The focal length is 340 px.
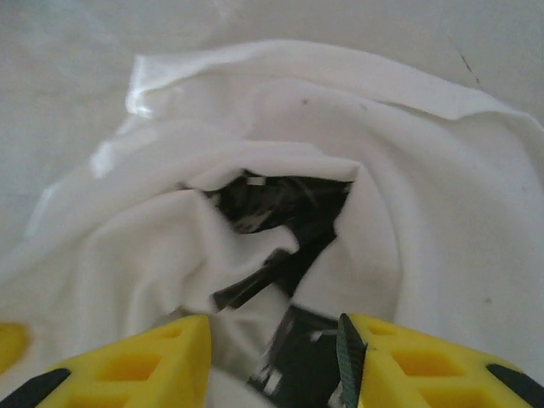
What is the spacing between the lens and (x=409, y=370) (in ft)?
0.236

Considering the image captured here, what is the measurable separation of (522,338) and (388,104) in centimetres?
12.4

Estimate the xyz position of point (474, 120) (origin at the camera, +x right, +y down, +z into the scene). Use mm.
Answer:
(99, -41, 164)

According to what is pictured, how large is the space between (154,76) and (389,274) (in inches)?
7.72

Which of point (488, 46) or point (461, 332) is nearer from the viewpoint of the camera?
point (461, 332)

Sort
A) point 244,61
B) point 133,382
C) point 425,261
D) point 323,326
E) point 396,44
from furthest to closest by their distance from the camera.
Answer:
point 244,61 → point 396,44 → point 425,261 → point 323,326 → point 133,382

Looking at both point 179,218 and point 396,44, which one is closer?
point 179,218

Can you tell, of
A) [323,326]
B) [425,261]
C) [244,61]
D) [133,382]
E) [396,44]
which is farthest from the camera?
[244,61]

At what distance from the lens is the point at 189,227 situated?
0.461 ft

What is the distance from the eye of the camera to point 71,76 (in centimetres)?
27.6

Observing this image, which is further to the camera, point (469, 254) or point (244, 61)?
point (244, 61)

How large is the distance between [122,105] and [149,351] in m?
0.223

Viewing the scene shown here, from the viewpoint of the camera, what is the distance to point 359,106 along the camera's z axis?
18.5 cm

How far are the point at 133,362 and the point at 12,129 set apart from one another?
12.11 inches

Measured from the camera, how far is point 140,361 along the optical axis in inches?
2.80

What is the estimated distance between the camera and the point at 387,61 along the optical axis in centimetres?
18.6

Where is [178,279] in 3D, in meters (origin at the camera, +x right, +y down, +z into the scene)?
(-0.039, 0.032, 0.140)

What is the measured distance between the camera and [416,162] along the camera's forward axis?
169 millimetres

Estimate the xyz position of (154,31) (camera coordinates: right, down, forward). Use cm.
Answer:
(-9.0, -13.2, 25.4)

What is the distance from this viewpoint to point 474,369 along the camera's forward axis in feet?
0.201

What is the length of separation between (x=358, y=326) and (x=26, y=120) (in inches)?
12.76

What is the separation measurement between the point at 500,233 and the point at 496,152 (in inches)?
1.52

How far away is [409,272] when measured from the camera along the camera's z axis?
15.8 centimetres
